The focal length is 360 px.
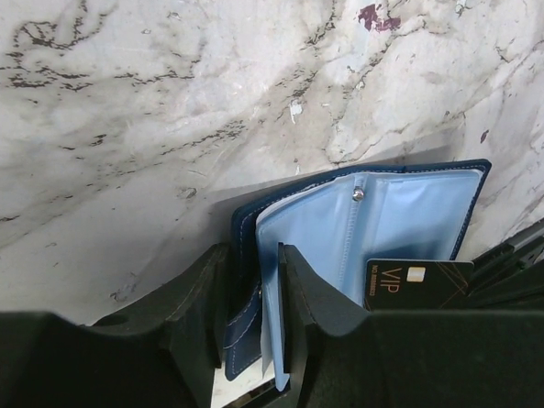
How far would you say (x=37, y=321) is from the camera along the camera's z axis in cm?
3.6

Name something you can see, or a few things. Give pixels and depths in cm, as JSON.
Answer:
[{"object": "card holder", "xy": [404, 212], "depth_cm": 18.5}, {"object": "dark credit card", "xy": [419, 283], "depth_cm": 19.6}]

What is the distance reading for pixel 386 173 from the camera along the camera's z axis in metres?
0.17

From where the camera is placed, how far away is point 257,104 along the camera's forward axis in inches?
5.07

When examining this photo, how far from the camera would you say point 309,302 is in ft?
0.28

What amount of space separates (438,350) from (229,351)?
15.3cm

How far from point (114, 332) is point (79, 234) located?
63mm

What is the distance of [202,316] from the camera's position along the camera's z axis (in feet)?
0.33

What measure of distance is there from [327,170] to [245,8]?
0.08 metres

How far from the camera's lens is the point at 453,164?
0.18 meters

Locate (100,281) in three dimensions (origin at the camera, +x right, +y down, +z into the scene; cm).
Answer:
(-6.0, 2.7, 12.5)

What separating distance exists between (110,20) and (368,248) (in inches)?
6.00

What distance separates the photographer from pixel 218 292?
0.13 m

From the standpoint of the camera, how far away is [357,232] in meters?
0.18

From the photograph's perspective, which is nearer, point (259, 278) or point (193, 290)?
point (193, 290)

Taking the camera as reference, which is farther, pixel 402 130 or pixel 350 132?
pixel 402 130

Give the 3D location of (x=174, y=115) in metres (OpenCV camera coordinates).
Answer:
(-0.031, -0.028, 0.113)

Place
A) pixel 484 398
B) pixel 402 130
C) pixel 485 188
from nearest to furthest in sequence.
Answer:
1. pixel 484 398
2. pixel 402 130
3. pixel 485 188
